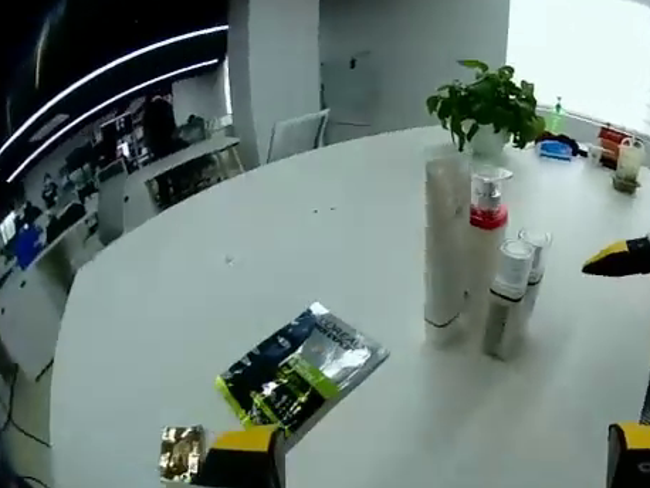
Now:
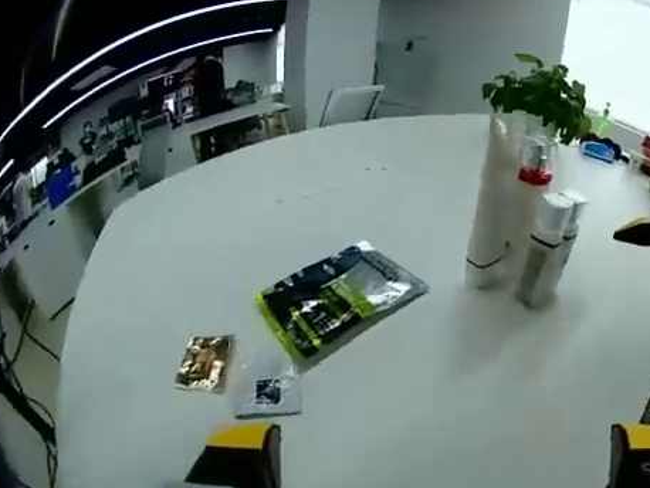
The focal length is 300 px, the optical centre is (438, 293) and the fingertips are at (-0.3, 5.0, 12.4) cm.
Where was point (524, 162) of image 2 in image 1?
[474, 202]
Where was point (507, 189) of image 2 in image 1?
[458, 241]
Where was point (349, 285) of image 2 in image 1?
[306, 360]
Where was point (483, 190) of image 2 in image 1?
[431, 251]
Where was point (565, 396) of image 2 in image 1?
[546, 451]
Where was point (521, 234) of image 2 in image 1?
[480, 284]
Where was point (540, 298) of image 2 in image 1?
[508, 349]
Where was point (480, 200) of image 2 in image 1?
[429, 261]
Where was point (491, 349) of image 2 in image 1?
[464, 414]
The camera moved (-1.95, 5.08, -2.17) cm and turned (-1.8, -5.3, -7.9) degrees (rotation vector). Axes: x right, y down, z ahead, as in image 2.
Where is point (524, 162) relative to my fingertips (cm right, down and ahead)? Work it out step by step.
Same point in image 1: (474, 202)
Lens distortion: too large to triangulate
Estimated depth ≈ 27.3 cm
Right of the camera ≈ 8.6 cm
Down from the camera ≈ -13.2 cm
From the fingertips = (right, down, depth) − fingertips = (8.6, -13.2, 27.3) − (-0.3, 5.0, 12.4) = (8.9, -18.2, 14.9) cm
Between the fingers? no
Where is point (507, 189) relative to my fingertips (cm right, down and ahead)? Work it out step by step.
Same point in image 1: (458, 241)
Lens distortion: too large to triangulate
Estimated depth ≈ 26.4 cm
Right of the camera ≈ 6.4 cm
Down from the camera ≈ -9.8 cm
From the fingertips = (right, down, depth) − fingertips = (6.4, -9.8, 26.4) − (-0.3, 5.0, 12.4) = (6.7, -14.8, 14.0) cm
Between the fingers? no
